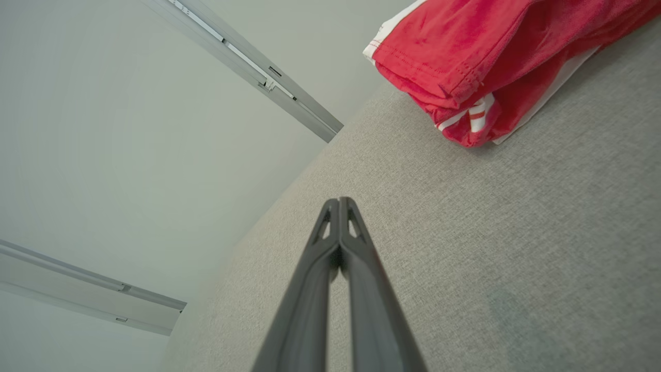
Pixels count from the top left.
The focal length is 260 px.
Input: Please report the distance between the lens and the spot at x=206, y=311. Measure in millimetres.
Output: Around 469 mm
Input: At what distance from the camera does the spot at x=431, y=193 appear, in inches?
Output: Around 8.3 in
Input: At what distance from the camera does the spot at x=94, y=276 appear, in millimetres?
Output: Around 917 mm
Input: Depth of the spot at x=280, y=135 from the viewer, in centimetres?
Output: Around 74.9 cm
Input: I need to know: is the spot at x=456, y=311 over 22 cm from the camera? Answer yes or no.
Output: No
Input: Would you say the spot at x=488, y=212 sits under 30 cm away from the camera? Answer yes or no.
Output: Yes
